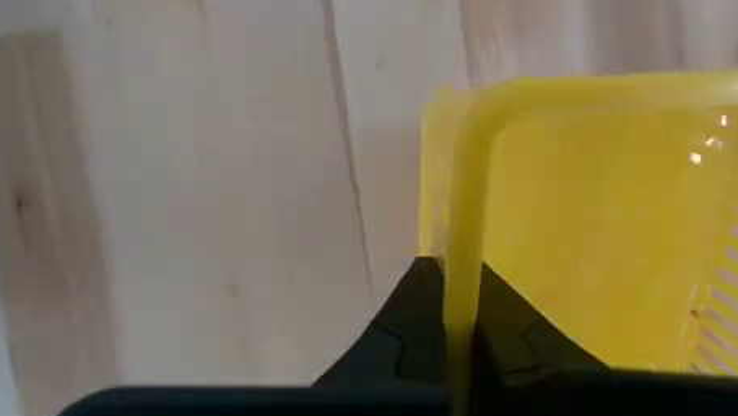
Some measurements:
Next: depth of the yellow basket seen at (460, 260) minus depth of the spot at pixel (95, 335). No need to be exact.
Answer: -121 millimetres
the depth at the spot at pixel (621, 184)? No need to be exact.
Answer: 178 millimetres
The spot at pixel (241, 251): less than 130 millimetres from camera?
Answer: No
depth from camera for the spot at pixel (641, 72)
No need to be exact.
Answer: 181 millimetres
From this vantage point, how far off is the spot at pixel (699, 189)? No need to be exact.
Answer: 175 millimetres
